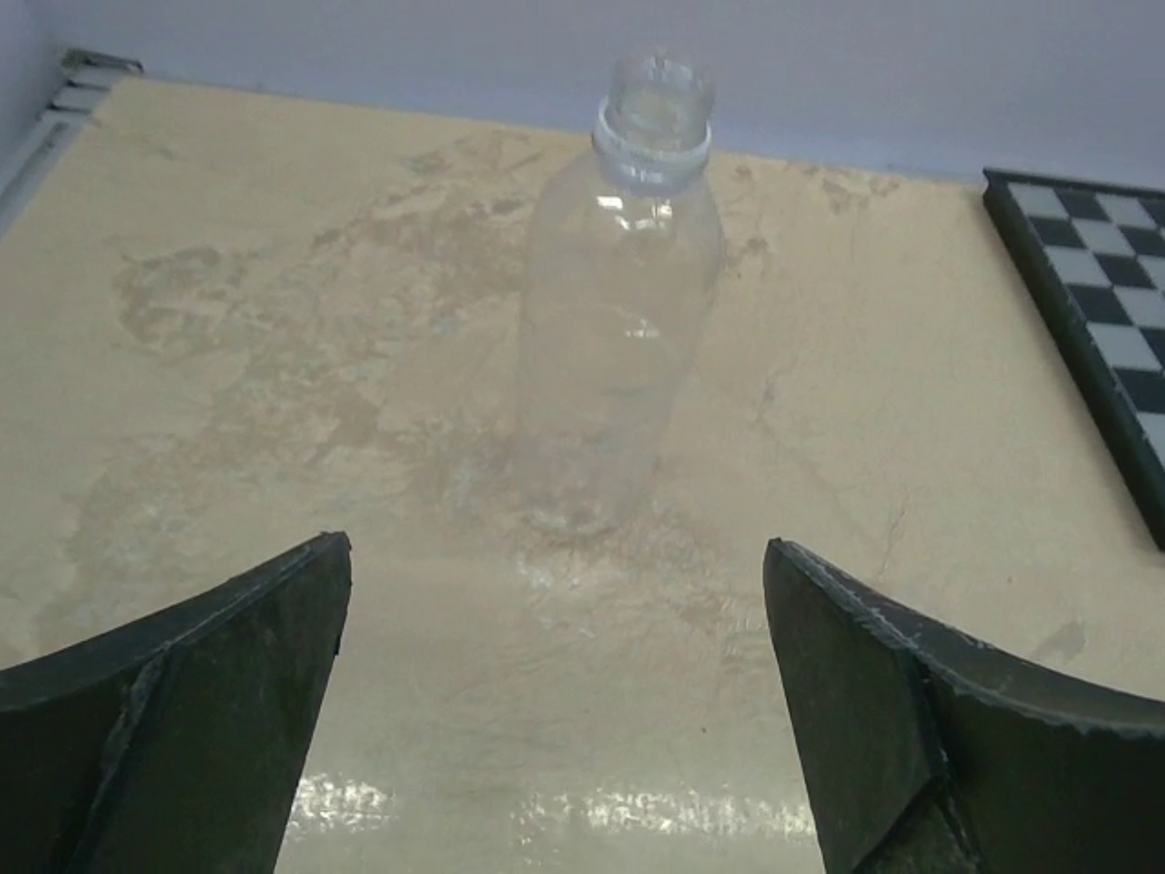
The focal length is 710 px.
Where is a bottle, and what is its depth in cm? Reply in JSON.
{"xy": [625, 228], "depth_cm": 20.0}
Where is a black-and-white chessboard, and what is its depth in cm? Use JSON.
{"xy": [1085, 244], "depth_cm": 49.2}
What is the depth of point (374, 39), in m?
0.502
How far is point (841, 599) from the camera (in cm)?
10.9
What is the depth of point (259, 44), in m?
0.505
